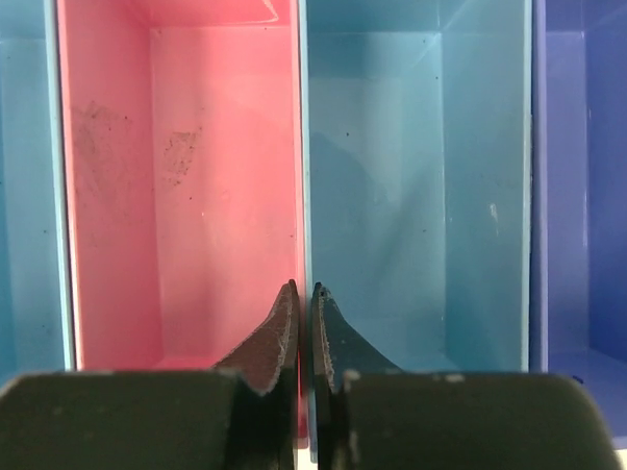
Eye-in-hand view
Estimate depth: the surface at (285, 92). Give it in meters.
0.193m.
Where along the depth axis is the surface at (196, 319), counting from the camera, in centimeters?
About 19.4cm.
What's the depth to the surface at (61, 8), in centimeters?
It's roughly 13.5cm from the lens.
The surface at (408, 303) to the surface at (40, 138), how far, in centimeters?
I get 20.6cm.
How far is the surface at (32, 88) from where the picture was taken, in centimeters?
It's roughly 20.3cm from the lens.
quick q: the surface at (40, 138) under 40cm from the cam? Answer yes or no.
yes
